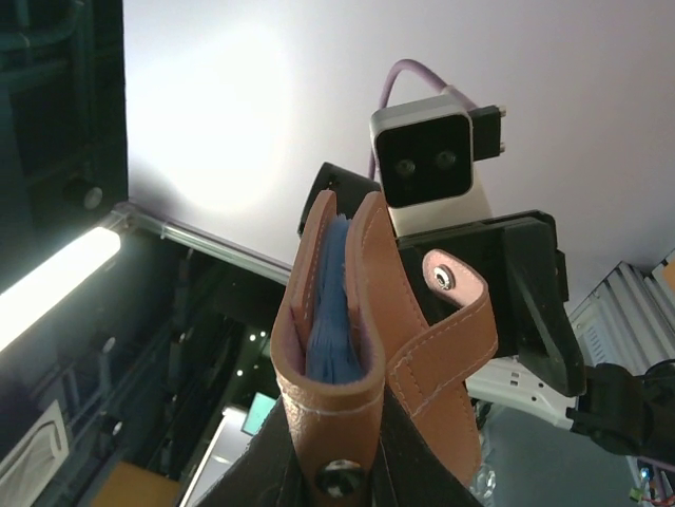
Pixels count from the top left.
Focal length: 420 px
Query: Say the depth of the surface at <411, 177>. Roughly is fine.
Result: 19 centimetres
Query: Please identify which of the surface at <154, 23> and the surface at <220, 240> is nearest the camera.
Result: the surface at <154, 23>
Query: The surface at <647, 118> — depth? Roughly is fine.
Result: 58 centimetres
